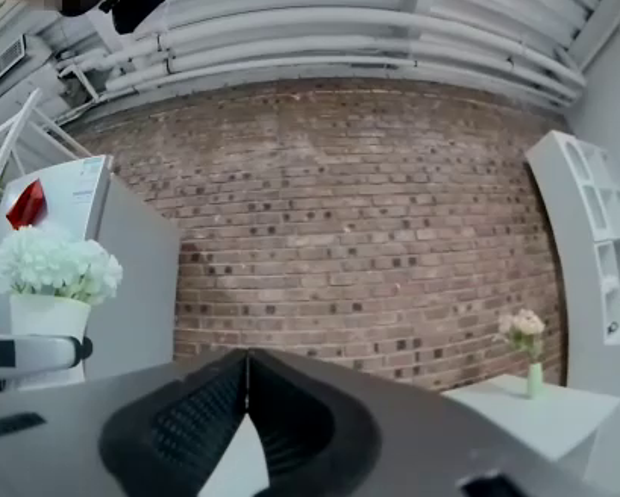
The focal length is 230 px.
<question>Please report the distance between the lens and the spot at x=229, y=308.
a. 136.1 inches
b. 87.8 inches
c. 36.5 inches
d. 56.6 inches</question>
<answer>c</answer>
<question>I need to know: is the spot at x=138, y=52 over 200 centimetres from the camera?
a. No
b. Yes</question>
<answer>a</answer>
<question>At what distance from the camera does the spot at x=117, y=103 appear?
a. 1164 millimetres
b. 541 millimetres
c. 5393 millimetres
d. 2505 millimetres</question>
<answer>a</answer>
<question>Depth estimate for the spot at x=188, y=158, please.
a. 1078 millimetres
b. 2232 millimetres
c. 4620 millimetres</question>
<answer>a</answer>
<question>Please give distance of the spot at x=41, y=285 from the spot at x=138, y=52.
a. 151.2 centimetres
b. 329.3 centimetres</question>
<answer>a</answer>
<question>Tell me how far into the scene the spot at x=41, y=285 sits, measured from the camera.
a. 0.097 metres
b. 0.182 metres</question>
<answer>a</answer>
